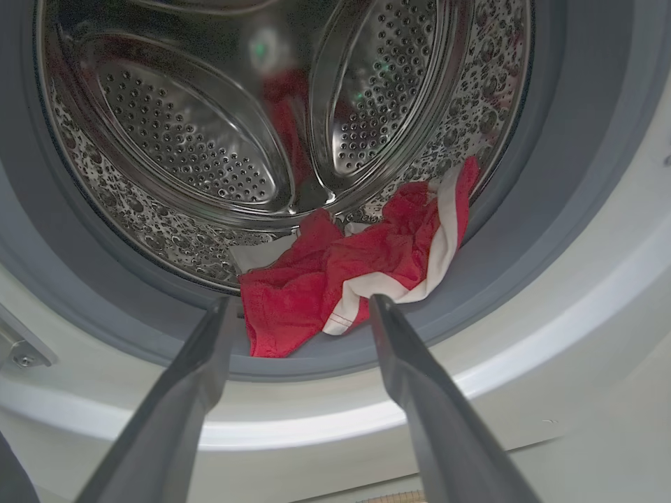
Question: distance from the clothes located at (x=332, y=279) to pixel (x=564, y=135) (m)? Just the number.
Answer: 0.175

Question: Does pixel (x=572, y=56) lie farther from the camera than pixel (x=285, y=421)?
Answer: nope

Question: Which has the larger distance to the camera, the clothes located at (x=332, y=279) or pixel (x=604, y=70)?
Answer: clothes located at (x=332, y=279)

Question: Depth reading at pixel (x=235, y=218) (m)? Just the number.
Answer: 0.522

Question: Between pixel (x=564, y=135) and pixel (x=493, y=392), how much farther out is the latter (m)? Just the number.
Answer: 0.102

